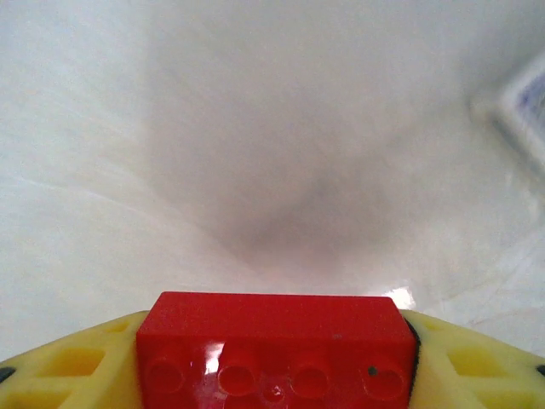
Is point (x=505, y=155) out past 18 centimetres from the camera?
No
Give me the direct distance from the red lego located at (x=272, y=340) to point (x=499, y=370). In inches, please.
1.8 inches
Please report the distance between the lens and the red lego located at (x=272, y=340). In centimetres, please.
7.2 centimetres
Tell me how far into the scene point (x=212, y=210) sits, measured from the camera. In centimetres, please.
12.4 centimetres
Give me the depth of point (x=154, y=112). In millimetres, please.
116 millimetres
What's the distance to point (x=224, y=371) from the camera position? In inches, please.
2.8 inches
